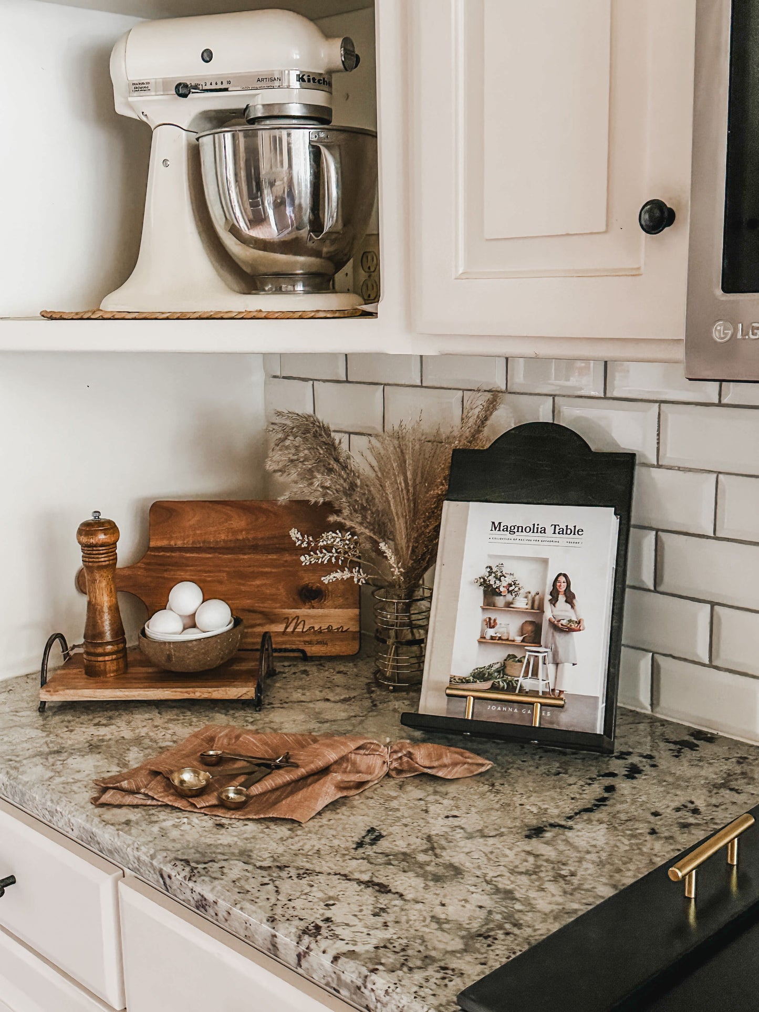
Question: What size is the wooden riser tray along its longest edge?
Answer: Approx. 0.28 metres

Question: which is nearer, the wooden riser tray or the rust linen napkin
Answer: The rust linen napkin

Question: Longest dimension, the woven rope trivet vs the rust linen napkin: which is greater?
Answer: The rust linen napkin

